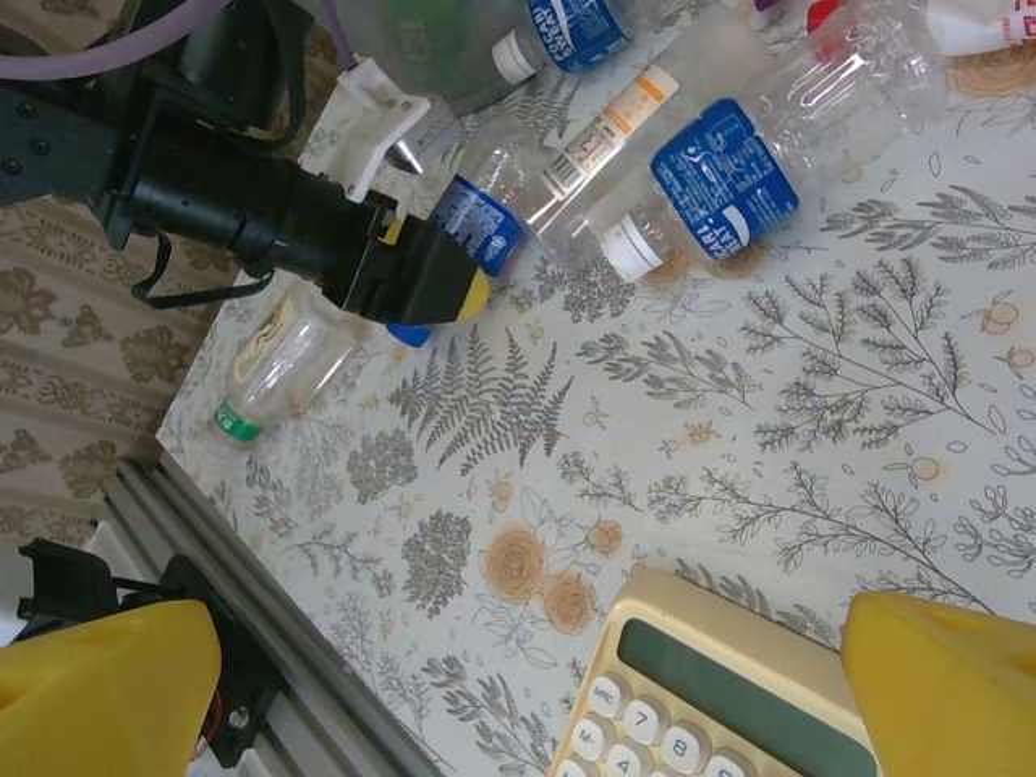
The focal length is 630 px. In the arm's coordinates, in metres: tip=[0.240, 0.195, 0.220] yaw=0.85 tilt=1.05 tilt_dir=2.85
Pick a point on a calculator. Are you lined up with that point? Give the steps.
Calculator: pixel (700, 687)
Spot straight below the gripper: (824, 669)
Error right in the image ≈ -0.048 m
Error up in the image ≈ -0.004 m
Image right, in the arm's axes = (cos(yaw), sin(yaw)) = (cos(0.85), sin(0.85)) = (0.660, 0.751)
Image up, in the arm's axes = (-sin(yaw), cos(yaw)) = (-0.751, 0.660)
Move = error right × image right + error up × image up = -0.048 × (0.660, 0.751) + (-0.004) × (-0.751, 0.660) = (-0.029, -0.039) m
Goal = tip + move = (0.240, 0.195) + (-0.029, -0.039) = (0.211, 0.156) m
Distance to move = √((-0.029)² + (-0.039)²) = 0.049 m
Lined up (within 0.02 m)? 0.049 ≥ 0.02, so no
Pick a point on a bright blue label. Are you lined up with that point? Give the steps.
Bright blue label: pixel (717, 174)
Spot straight below the gripper: (824, 669)
Error right in the image ≈ 0.008 m (measured parallel to the ground, though from here the point appears left of the landing spot)
Error up in the image ≈ 0.204 m
Image right, in the arm's axes = (cos(yaw), sin(yaw)) = (cos(0.85), sin(0.85)) = (0.660, 0.751)
Image up, in the arm's axes = (-sin(yaw), cos(yaw)) = (-0.751, 0.660)
Move = error right × image right + error up × image up = 0.008 × (0.660, 0.751) + 0.204 × (-0.751, 0.660) = (-0.148, 0.141) m
Goal = tip + move = (0.240, 0.195) + (-0.148, 0.141) = (0.092, 0.336) m
Distance to move = √((-0.148)² + 0.141²) = 0.204 m
Lined up (within 0.02 m)? 0.204 ≥ 0.02, so no
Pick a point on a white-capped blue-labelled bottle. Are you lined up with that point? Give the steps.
White-capped blue-labelled bottle: pixel (570, 33)
Spot straight below the gripper: (824, 669)
Error right in the image ≈ -0.066 m
Error up in the image ≈ 0.378 m
Image right, in the arm's axes = (cos(yaw), sin(yaw)) = (cos(0.85), sin(0.85)) = (0.660, 0.751)
Image up, in the arm's axes = (-sin(yaw), cos(yaw)) = (-0.751, 0.660)
Move = error right × image right + error up × image up = -0.066 × (0.660, 0.751) + 0.378 × (-0.751, 0.660) = (-0.327, 0.200) m
Goal = tip + move = (0.240, 0.195) + (-0.327, 0.200) = (-0.087, 0.395) m
Distance to move = √((-0.327)² + 0.200²) = 0.383 m
Lined up (within 0.02 m)? 0.383 ≥ 0.02, so no
